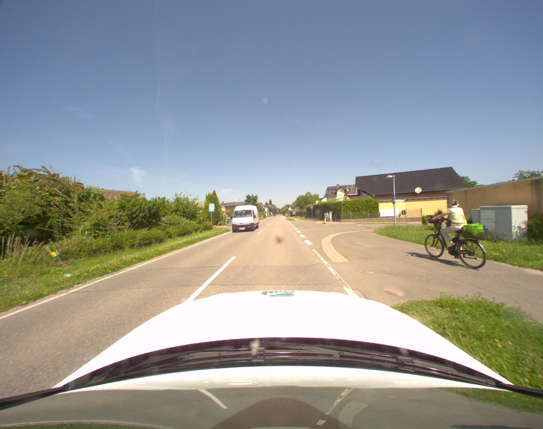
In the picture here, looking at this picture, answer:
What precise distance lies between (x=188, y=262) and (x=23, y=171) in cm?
1051

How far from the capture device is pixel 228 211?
78.0 m

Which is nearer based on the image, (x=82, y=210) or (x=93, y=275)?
(x=93, y=275)

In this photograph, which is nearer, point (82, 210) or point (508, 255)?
point (508, 255)

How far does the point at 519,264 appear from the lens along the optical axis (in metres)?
5.12

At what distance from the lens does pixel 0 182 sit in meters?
8.35

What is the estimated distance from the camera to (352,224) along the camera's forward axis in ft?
83.0

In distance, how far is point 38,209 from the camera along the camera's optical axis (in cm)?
730

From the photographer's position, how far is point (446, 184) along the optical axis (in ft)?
101

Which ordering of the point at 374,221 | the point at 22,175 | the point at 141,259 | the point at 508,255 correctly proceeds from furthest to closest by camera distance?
the point at 374,221 → the point at 22,175 → the point at 141,259 → the point at 508,255

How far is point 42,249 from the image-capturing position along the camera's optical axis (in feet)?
22.4

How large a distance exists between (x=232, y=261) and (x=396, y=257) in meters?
5.19

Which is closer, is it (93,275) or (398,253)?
(93,275)

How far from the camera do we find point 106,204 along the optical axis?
985 cm

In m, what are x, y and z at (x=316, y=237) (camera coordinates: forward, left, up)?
(12.75, -2.82, -1.41)

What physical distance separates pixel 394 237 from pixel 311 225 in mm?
13425

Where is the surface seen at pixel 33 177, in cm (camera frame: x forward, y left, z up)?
(973, 1107, 171)

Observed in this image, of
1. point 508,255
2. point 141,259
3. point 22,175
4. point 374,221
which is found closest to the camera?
point 508,255

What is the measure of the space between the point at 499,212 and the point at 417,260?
6190 mm

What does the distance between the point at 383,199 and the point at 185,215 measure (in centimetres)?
2674

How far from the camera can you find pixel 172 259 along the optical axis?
7.48 meters

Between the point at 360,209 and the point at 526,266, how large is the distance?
2562cm

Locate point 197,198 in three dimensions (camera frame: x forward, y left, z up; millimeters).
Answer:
(19077, 6808, 1493)
